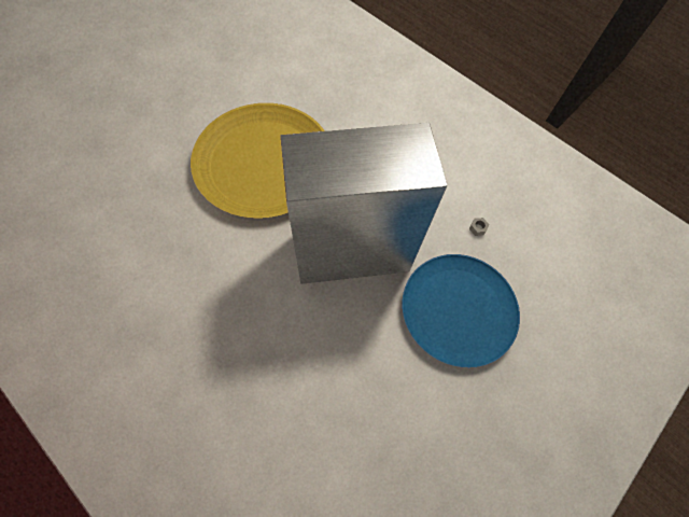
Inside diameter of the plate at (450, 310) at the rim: 5 inches
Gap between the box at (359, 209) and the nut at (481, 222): 3 inches
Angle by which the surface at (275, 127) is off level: 1 deg
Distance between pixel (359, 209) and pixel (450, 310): 8 inches
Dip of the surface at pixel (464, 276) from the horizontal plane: 1 deg
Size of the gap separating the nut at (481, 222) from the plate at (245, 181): 7 inches
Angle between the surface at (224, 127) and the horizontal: 31 deg
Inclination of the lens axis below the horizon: 66 deg
